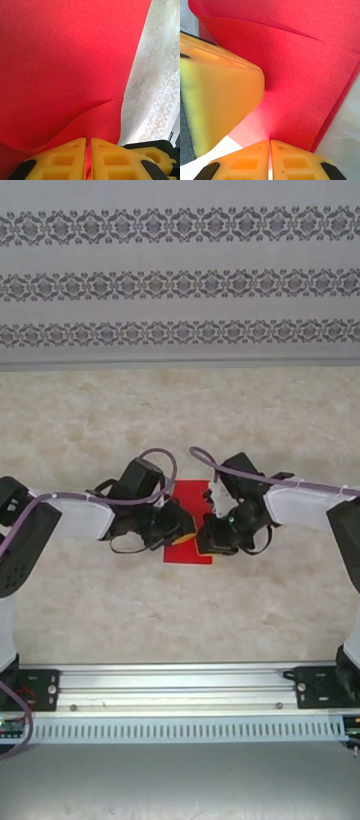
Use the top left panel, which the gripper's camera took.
Quick one: in the hand's frame, is the paper located at <52, 67> up or down from the tool line, and how far, in cm? Reply in plain English.
=> Just 5.4 centimetres up.
Give me the side offset to the paper located at <52, 67>, measured from the fingertips. Give it in cm. Reply in plain English.
=> 1.5 centimetres to the left, more or less.
Estimate the distance from the camera to the paper located at <52, 67>. Give it in cm. Reply in plain English.
=> The camera is 6.1 centimetres from the paper located at <52, 67>.
